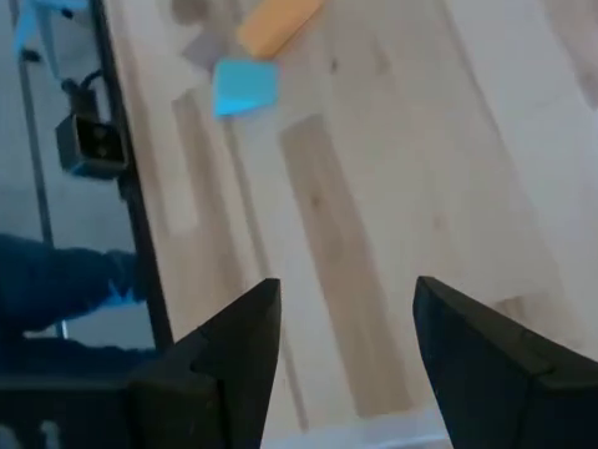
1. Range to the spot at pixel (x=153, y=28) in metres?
0.366 m.
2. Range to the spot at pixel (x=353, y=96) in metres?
0.267 m.
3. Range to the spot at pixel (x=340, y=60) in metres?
0.273 m.
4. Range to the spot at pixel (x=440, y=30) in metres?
0.242 m.
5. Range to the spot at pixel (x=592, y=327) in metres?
0.195 m.
